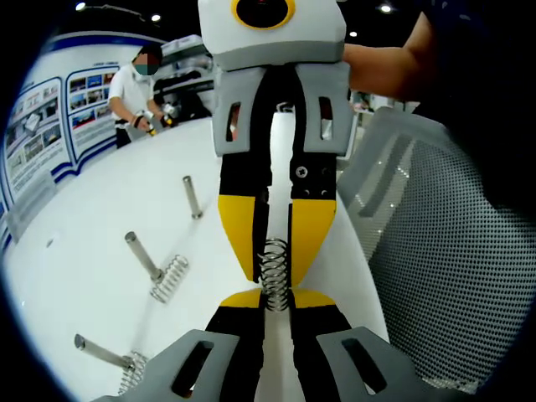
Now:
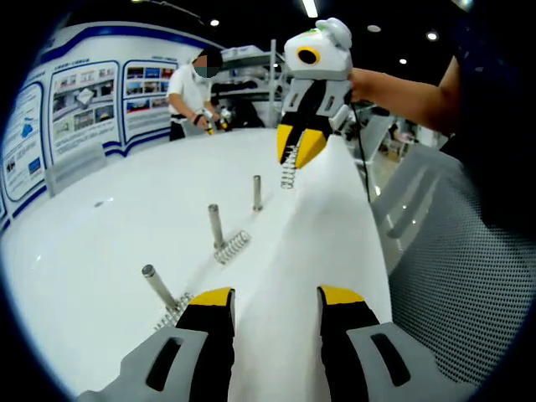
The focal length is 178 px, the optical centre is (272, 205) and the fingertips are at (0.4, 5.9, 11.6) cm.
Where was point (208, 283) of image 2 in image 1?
[154, 331]
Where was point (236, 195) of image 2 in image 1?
[174, 202]
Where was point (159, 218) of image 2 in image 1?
[99, 250]
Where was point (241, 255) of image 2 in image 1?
[182, 283]
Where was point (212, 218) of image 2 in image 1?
[133, 248]
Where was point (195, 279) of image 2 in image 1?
[138, 331]
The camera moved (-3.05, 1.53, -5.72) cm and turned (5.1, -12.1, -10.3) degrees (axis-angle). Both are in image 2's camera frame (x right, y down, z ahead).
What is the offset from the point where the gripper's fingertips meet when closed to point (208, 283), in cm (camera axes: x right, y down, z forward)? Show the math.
Match in image 1: (154, 331)
Lens distortion: too large to triangulate
Estimated depth ≈ 16.5 cm
Right of the camera ≈ -6.8 cm
Down from the camera ≈ 8.2 cm
From the fingertips = (right, down, depth) - fingertips = (-6.8, 8.2, 16.5) - (0.4, 5.9, 11.6) = (-7.2, 2.3, 4.9) cm
Between the fingers? no
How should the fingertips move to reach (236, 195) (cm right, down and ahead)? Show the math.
Match in image 1: (174, 202)
Lens distortion: too large to triangulate
Estimated depth ≈ 34.1 cm
Right of the camera = (x - centre x) × depth / focal length = (236 - 272) × 34.1 / 178 = -6.9 cm
Down from the camera = (y - centre y) × depth / focal length = (195 - 205) × 34.1 / 178 = -1.9 cm
From the fingertips = (right, down, depth) - fingertips = (-6.9, -1.9, 34.1) - (0.4, 5.9, 11.6) = (-7.3, -7.8, 22.5) cm
Between the fingers? no
